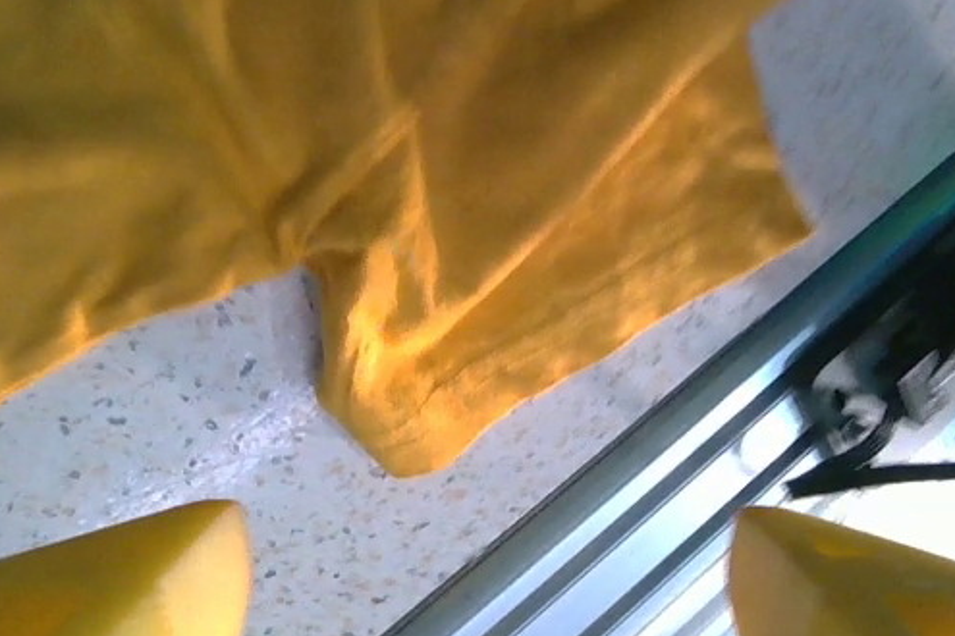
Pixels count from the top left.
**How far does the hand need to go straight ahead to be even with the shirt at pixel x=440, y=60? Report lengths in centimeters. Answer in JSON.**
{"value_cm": 12.6}

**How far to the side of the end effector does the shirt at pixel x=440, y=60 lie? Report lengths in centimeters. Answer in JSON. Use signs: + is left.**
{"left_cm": 1.3}

